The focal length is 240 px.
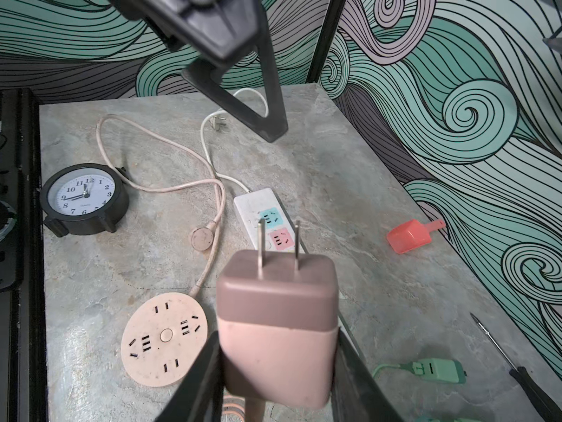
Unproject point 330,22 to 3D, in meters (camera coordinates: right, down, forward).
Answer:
(0.140, -0.501, 0.668)

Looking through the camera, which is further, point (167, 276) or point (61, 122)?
point (61, 122)

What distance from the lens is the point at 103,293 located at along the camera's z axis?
0.33 m

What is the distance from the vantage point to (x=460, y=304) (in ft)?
1.52

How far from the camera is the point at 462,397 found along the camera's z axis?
1.232 ft

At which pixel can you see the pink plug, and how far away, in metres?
(278, 300), 0.074 metres

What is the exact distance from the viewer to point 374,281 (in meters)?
0.44

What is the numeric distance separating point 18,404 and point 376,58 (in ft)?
2.79

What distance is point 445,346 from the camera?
41.1 centimetres

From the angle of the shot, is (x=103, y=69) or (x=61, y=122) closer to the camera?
(x=61, y=122)

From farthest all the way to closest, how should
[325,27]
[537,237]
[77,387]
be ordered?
[325,27]
[537,237]
[77,387]

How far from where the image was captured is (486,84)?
17.51 inches

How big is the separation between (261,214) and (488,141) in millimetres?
455

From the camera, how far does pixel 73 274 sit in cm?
33.2

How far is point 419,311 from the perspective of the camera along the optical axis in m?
0.43

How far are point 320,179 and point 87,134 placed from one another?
1.595ft

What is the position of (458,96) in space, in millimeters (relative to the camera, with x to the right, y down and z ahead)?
(359, -218, 485)

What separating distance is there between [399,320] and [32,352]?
522 millimetres
